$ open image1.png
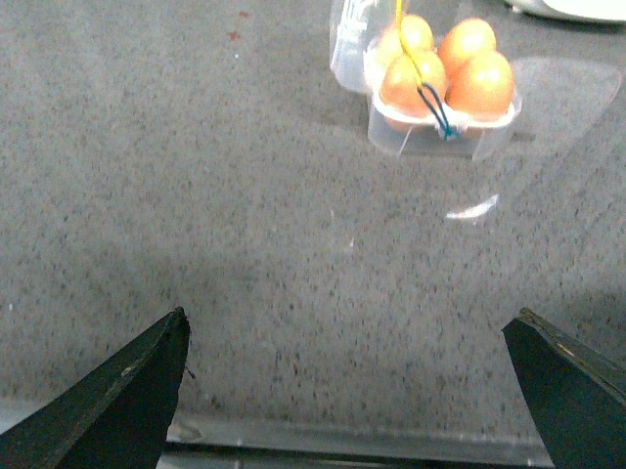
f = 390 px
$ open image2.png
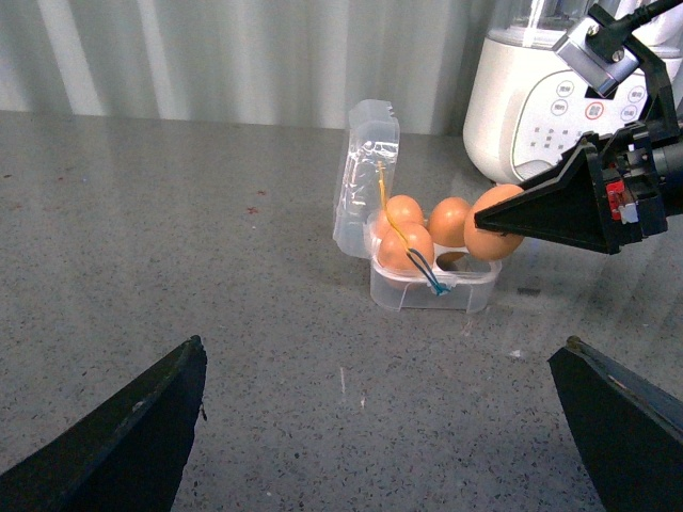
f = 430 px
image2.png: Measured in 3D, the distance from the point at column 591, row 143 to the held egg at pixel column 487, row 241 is 93mm.
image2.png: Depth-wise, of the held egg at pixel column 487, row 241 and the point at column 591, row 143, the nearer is the point at column 591, row 143.
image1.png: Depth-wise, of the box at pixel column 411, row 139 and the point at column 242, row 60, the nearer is the box at pixel column 411, row 139.
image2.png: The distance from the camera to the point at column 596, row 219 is 245mm.
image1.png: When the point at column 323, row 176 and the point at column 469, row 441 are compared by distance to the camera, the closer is the point at column 469, row 441.
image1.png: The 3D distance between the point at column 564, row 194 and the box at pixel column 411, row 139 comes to 109mm.
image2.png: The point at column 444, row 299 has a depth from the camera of 323mm.
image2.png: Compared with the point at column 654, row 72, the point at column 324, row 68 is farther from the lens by 479mm.
